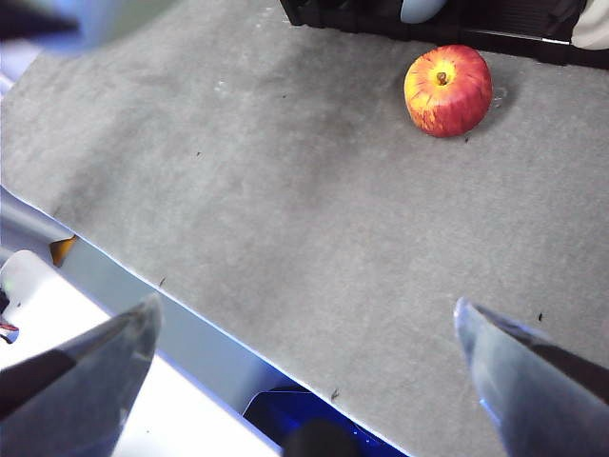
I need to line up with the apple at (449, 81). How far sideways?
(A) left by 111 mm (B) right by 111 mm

B

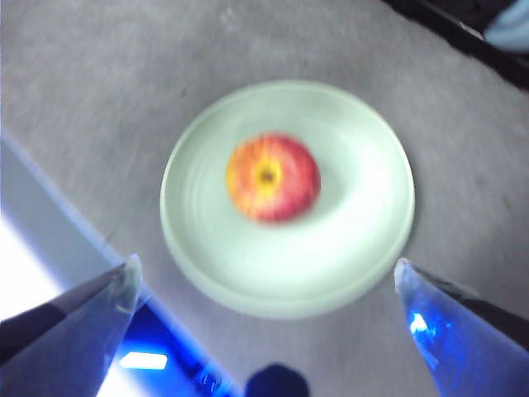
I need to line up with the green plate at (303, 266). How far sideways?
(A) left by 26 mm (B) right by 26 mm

B

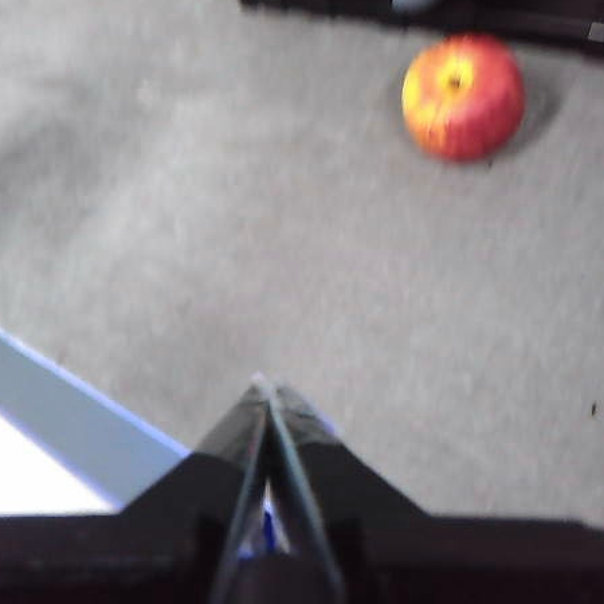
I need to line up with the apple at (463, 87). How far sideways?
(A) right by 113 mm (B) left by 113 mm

A

